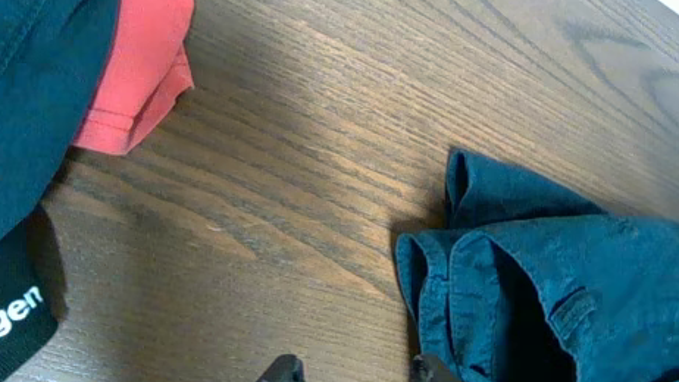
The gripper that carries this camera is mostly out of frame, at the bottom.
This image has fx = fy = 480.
1. need to line the fingers up with the navy cloth at (0, 11), which way, left or right?
left
2. If the hand keeps moving straight where it points, how far until the fingertips are level with the navy cloth at (0, 11)?
118 mm
3. Is it an upward or downward move in the gripper's image to point at the navy cloth at (0, 11)?
up
